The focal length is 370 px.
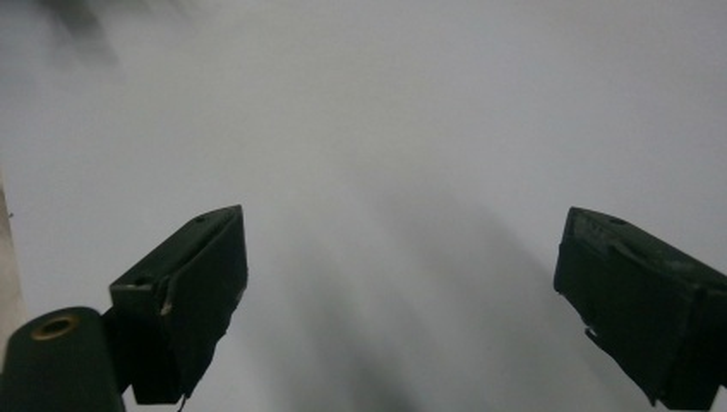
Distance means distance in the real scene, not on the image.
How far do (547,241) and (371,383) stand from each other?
0.097m

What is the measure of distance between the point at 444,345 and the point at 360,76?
16.4cm

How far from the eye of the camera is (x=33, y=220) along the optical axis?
187mm

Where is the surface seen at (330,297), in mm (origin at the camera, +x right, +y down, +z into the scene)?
(-14, 39, 156)

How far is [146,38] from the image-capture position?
0.883ft

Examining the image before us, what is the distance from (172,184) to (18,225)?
7.7 centimetres

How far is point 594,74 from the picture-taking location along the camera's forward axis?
22.0 centimetres

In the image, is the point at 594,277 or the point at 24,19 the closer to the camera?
the point at 594,277

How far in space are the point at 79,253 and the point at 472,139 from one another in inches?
7.95

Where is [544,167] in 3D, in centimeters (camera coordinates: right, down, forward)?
(9.1, -1.9, 18.6)

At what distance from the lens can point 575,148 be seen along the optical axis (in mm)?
191

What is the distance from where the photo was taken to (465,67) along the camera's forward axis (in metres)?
0.230

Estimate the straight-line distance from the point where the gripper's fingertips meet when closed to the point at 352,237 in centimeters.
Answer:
6.1

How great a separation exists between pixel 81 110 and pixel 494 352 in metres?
0.268

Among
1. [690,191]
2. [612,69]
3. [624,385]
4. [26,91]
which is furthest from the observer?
[26,91]

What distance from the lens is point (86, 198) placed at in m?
0.193

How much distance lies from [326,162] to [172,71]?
0.446ft

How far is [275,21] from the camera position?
27.0 centimetres

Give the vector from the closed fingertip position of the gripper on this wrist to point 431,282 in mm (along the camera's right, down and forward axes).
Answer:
(20, 26, 45)

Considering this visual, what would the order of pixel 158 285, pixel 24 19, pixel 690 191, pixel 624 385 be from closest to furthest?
1. pixel 158 285
2. pixel 624 385
3. pixel 690 191
4. pixel 24 19

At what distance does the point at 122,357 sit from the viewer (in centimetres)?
6.4

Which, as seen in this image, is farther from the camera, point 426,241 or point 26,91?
point 26,91

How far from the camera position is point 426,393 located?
135mm

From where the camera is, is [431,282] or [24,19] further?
[24,19]

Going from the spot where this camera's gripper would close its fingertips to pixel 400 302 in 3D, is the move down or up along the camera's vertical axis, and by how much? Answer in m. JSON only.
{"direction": "down", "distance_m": 0.033}

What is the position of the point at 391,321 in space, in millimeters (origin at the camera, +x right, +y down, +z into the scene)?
(12, 47, 149)

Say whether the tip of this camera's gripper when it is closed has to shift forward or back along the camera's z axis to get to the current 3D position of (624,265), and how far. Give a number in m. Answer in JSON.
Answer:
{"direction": "back", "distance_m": 0.041}
